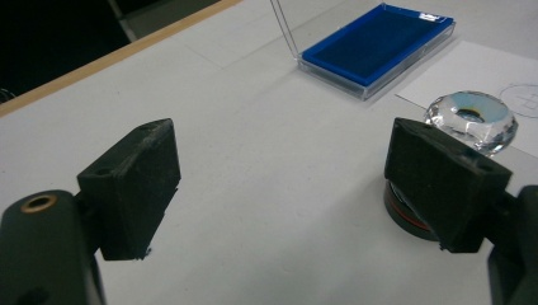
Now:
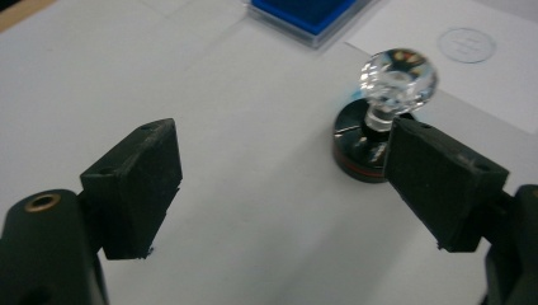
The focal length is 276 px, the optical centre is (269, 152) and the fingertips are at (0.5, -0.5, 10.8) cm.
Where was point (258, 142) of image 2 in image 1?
[303, 187]
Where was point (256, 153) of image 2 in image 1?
[301, 197]
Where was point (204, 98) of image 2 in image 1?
[251, 140]
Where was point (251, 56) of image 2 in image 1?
[300, 104]
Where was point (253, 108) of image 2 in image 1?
[299, 153]
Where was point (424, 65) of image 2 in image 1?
[501, 107]
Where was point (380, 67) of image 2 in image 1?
[447, 109]
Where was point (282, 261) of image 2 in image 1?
out of view
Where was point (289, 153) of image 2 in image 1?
[337, 200]
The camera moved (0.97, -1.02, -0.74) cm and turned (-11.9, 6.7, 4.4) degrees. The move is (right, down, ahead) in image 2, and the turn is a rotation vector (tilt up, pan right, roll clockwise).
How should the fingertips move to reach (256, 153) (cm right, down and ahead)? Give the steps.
Match in image 1: (301, 197)
Lens distortion: small
With the camera's turn undone = (301, 197) rotated by (11.9, -6.7, -4.4) degrees = (269, 138)
Disparity in y = 138 - 153 = -15 px
Pixels from centre = 138 - 152 = -14 px
Depth = (focal length · move down - pixels from centre · move ahead) / disparity = (276 · (-1.02) - (-14) · (-0.74)) / (-15) = (-281.52 - 10.36) / (-15) = -291.88 / (-15) = 19.5 cm
Right of the camera = (x - centre x) · depth / focal length = (256 - 269) · 19.5 / 276 = -0.9 cm
Down from the camera = (y - centre y) · depth / focal length = (153 - 152) · 19.5 / 276 = 0.1 cm
From the fingertips = (right, down, depth) - fingertips = (-0.9, 0.1, 19.5) - (0.5, -0.5, 10.8) = (-1.4, 0.6, 8.7) cm
Is that point where the fingertips would close? no
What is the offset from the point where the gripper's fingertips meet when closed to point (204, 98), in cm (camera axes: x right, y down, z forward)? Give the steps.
Match in image 1: (251, 140)
Lens distortion: small
With the camera's turn undone = (251, 140) rotated by (11.9, -6.7, -4.4) degrees = (214, 83)
Disparity in y = 83 - 98 = -15 px
Pixels from centre = 83 - 152 = -69 px
Depth = (focal length · move down - pixels from centre · move ahead) / disparity = (276 · (-1.02) - (-69) · (-0.74)) / (-15) = (-281.52 - 51.06) / (-15) = -332.58 / (-15) = 22.2 cm
Right of the camera = (x - centre x) · depth / focal length = (204 - 269) · 22.2 / 276 = -5.2 cm
Down from the camera = (y - centre y) · depth / focal length = (98 - 152) · 22.2 / 276 = -4.3 cm
From the fingertips = (right, down, depth) - fingertips = (-5.2, -4.3, 22.2) - (0.5, -0.5, 10.8) = (-5.7, -3.8, 11.4) cm
Is that point where the fingertips would close? no
